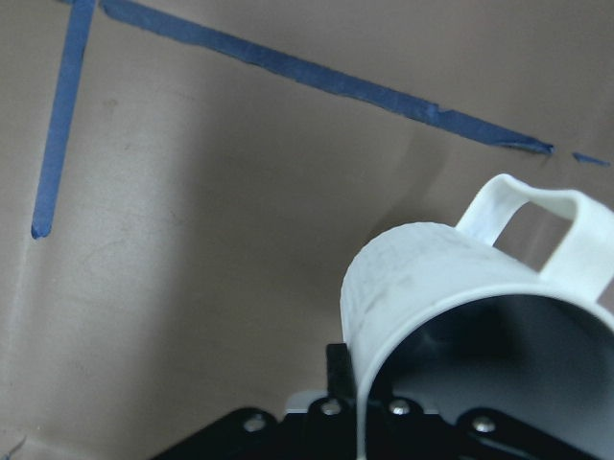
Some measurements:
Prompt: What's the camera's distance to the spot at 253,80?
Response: approximately 20.5 cm

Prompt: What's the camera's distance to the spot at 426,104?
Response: approximately 20.6 cm

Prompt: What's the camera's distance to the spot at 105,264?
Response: approximately 22.7 cm

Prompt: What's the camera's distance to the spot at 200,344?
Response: approximately 23.7 cm

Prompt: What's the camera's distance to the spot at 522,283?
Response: approximately 15.1 cm

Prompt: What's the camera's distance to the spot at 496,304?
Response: approximately 20.5 cm

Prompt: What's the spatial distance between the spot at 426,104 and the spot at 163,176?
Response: approximately 12.9 cm

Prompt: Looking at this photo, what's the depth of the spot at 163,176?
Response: approximately 21.6 cm

